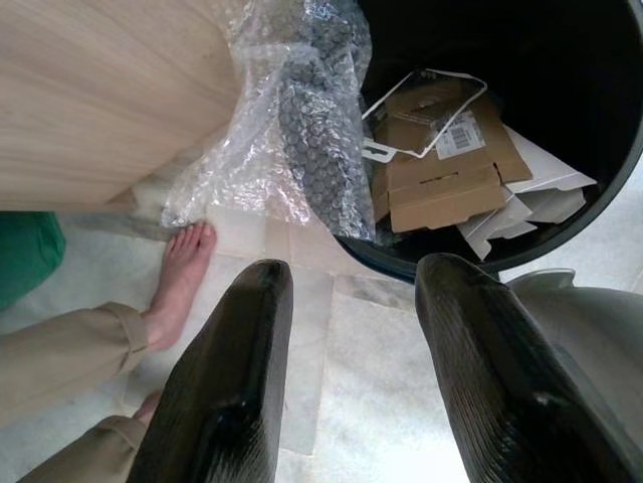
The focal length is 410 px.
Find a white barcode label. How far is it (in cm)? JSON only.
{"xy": [463, 138], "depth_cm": 45.1}
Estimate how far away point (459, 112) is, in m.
0.485
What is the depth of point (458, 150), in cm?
44.1
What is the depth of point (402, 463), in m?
0.644
